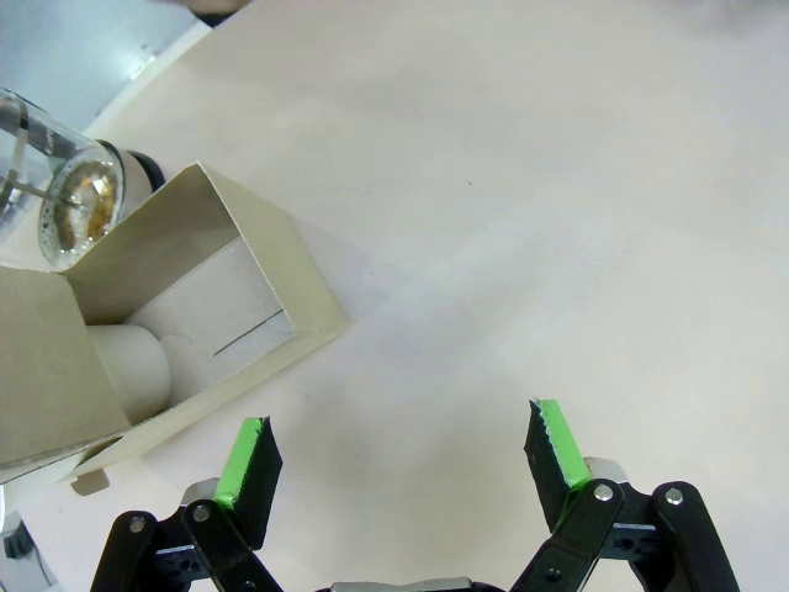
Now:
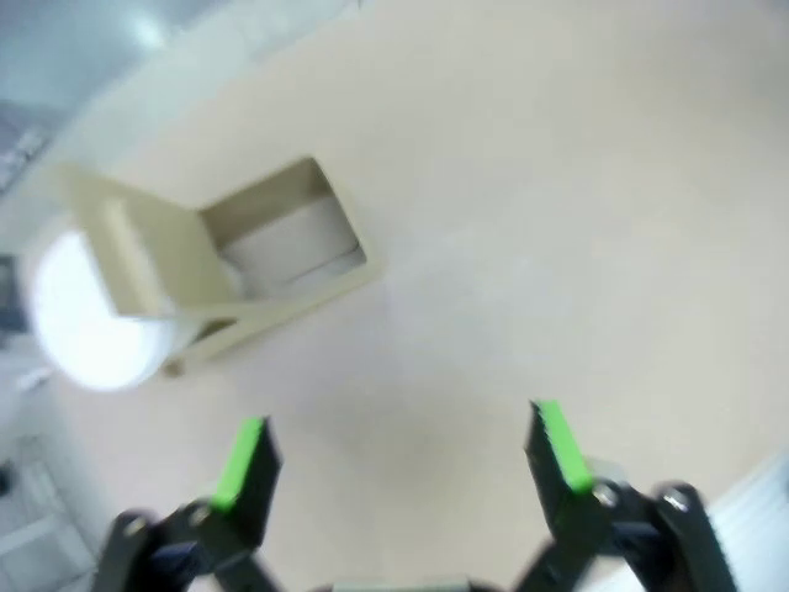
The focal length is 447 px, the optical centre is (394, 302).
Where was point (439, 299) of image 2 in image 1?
[434, 357]
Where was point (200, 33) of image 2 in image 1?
[168, 62]
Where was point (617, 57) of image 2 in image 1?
out of view
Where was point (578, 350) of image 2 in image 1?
[644, 407]
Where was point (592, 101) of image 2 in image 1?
[617, 47]
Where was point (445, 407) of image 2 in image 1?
[458, 510]
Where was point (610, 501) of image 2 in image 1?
on the gripper
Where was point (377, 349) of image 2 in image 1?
[352, 439]
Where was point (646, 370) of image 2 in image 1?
[733, 417]
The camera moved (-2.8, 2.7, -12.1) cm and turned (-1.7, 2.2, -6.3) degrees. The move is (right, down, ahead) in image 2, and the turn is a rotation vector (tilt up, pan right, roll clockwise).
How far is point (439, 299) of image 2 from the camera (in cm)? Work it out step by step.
Same point in image 1: (434, 357)
Lens distortion: small
With the camera's turn undone = (434, 357) rotated by (1.7, -2.2, 6.3) degrees = (411, 347)
Shift in y = 347 - 299 = 48 px
Pixels from centre = 347 - 302 = 45 px
Depth = (focal length * move down - pixels from centre * move ahead) / shift = (447 * 2.7 - 45 * (-12.1)) / 48 = (1206.9 - (-544.5)) / 48 = 1751.4 / 48 = 36.5 cm
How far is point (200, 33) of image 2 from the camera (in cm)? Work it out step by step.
Same point in image 1: (168, 62)
Lens distortion: too large to triangulate
Depth: about 136.7 cm
